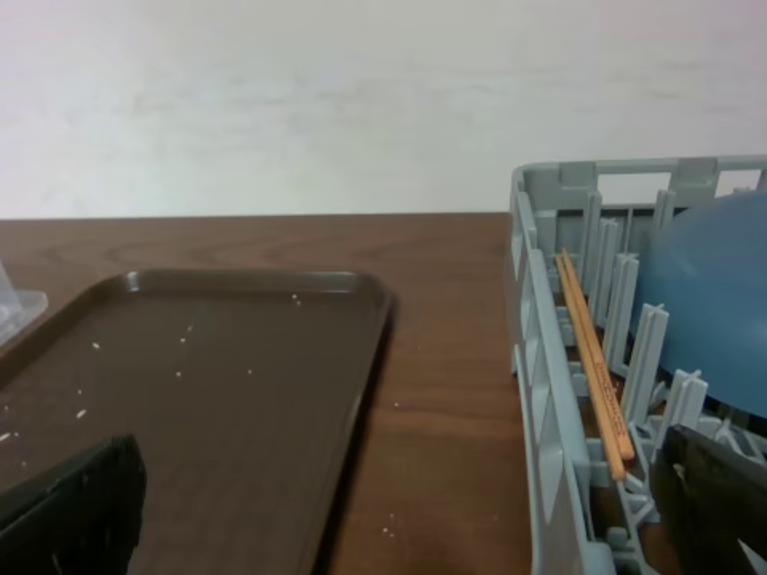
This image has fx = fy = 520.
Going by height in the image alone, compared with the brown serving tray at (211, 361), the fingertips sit lower.
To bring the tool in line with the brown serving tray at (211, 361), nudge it left.
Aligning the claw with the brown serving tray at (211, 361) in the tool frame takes 14.0 centimetres to the left and 14.9 centimetres down.
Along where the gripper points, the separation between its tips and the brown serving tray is 26.8 centimetres.
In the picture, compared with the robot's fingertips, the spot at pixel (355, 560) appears lower.
